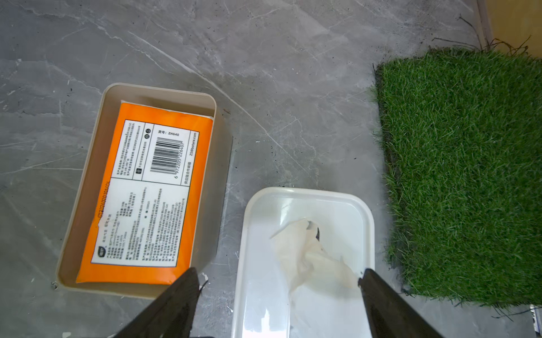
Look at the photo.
### nearer the camera? point 214,286 or the white tissue box @ 307,202
Reply in plain English.
Comparing point 214,286 with the white tissue box @ 307,202, the nearer to the camera is the white tissue box @ 307,202.

### Does the orange pack @ 146,190 appear closer to the camera than the open beige tissue box @ 218,176 in this picture?
yes

### For point 150,216 and point 269,83, whose distance to the camera is larger? Reply in plain English.
Checking point 150,216 against point 269,83, the farther from the camera turns out to be point 269,83.

### I'd like to know the distance between the white tissue box @ 307,202 and point 269,83. Reply in plain English.
In the real scene, the white tissue box @ 307,202 and point 269,83 are separated by 19.8 cm, point to point.

